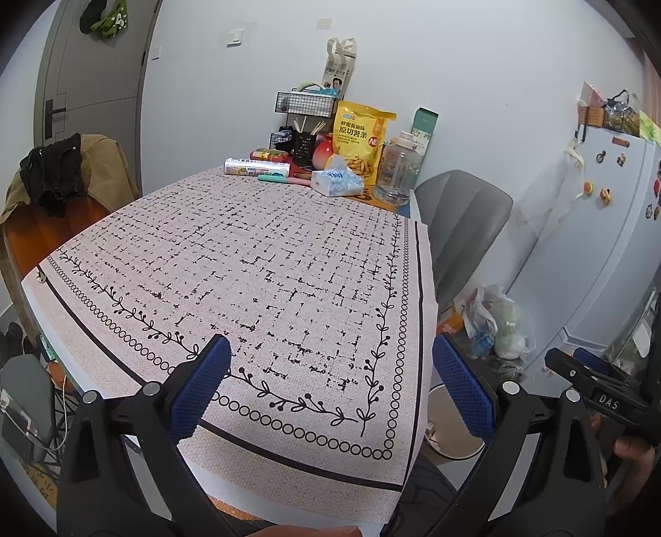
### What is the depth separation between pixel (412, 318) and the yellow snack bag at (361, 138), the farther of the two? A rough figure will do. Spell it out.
forty-four centimetres

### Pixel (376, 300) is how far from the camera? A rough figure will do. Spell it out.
thirty-eight centimetres

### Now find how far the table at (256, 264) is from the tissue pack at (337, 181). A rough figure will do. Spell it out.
forty-one centimetres

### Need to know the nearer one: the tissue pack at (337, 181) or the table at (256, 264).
the table

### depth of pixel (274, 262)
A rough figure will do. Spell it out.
forty-one centimetres

